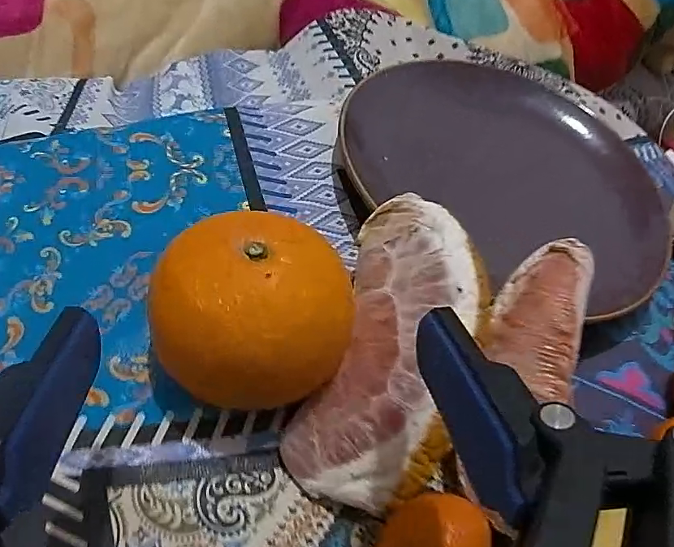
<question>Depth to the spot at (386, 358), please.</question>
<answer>I'd estimate 0.157 metres.</answer>
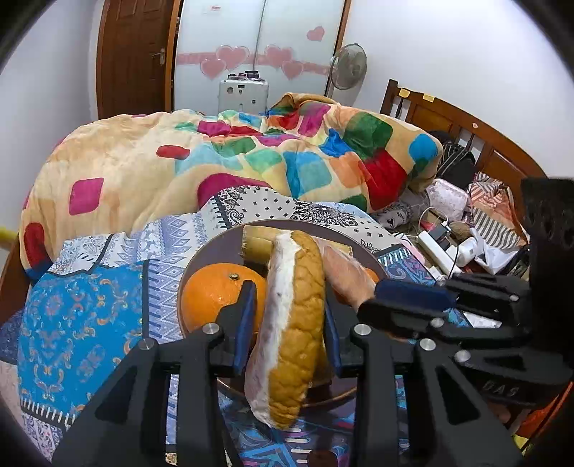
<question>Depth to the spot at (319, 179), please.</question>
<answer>I'd estimate 0.497 metres.</answer>
